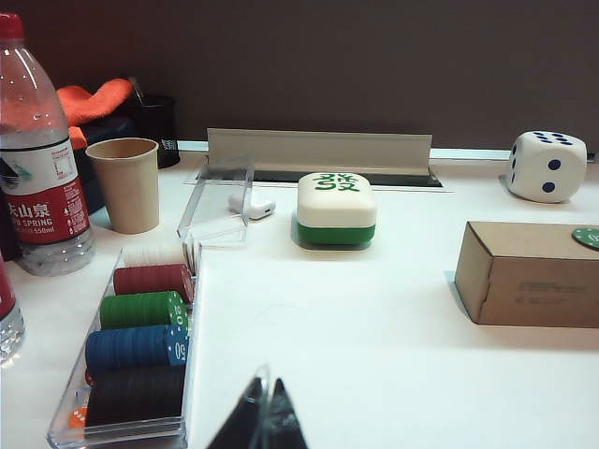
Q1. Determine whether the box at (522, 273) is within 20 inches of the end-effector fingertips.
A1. yes

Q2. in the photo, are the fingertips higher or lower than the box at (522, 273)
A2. lower

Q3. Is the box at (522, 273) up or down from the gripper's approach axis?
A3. down

